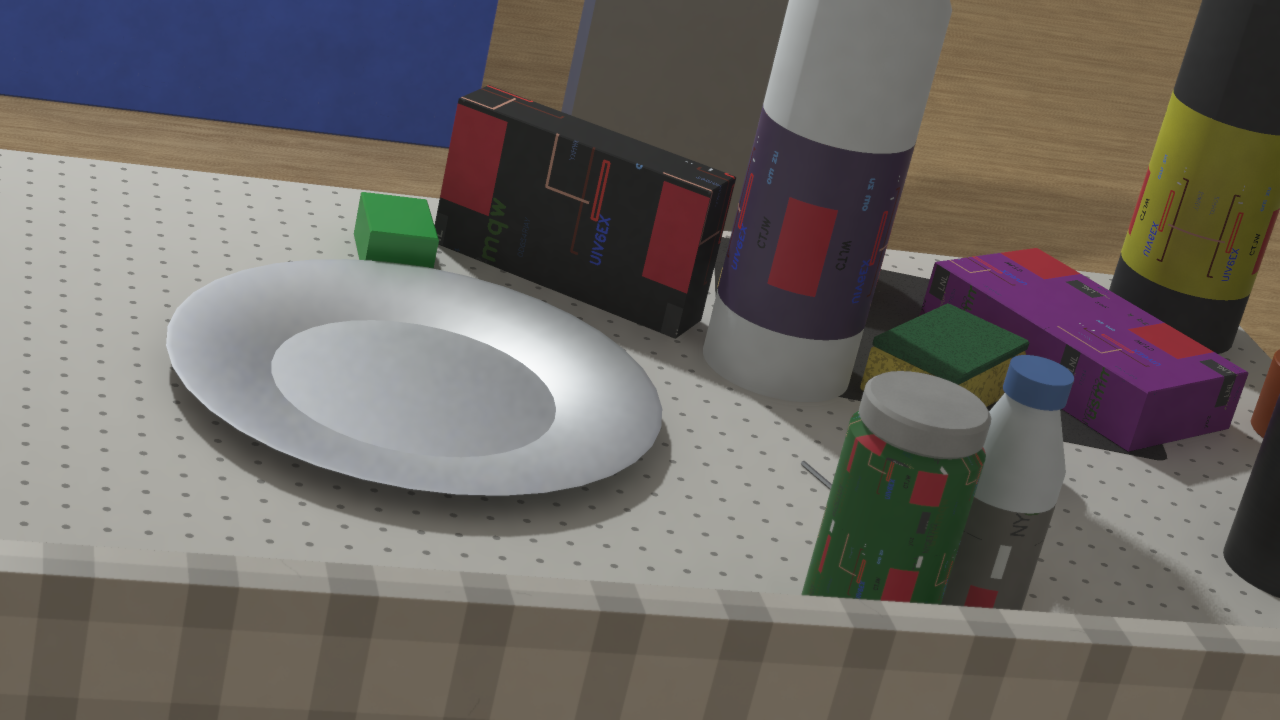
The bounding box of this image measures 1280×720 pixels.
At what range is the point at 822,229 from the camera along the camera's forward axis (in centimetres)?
135.0

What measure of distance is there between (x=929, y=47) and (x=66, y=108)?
2331mm

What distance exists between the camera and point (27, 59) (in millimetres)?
3408

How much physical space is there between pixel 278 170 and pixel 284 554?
231.6 centimetres

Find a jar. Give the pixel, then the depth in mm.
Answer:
(900, 491), 1062 mm

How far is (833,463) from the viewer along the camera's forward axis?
4.388ft

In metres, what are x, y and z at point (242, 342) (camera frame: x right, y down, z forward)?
(-0.211, -0.009, 1.297)

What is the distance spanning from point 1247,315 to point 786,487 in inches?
99.74

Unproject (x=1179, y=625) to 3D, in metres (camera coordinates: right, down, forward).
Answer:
(0.208, 0.103, 0.944)

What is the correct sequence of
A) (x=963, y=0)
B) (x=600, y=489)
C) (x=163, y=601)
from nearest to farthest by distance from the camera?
(x=163, y=601), (x=600, y=489), (x=963, y=0)

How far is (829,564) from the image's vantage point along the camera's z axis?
1.093 metres

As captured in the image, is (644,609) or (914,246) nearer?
(644,609)

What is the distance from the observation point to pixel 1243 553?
131.5 cm

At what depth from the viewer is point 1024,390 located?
111.2cm

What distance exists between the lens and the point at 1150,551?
1.323 meters

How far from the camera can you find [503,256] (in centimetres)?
147.3

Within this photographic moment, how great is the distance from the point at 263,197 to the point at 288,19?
79.33 inches

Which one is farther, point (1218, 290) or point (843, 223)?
point (1218, 290)
